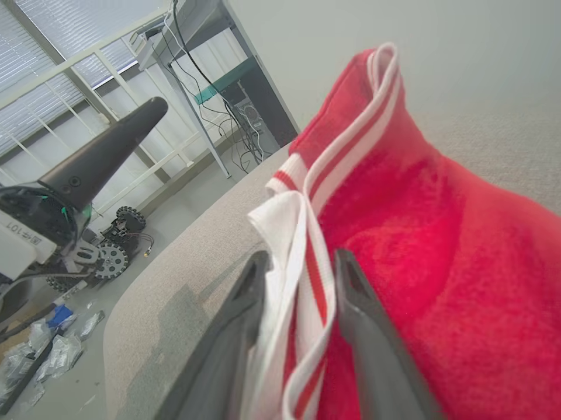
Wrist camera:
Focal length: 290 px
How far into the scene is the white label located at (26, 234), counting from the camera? 0.16 metres
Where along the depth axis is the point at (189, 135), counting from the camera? 2.29 metres
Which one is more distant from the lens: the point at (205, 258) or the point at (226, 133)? The point at (226, 133)
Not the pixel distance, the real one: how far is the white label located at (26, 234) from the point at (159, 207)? 2.28 metres
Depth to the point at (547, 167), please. 0.18 metres
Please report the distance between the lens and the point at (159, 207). 2.29 metres
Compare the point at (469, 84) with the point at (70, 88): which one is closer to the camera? The point at (469, 84)
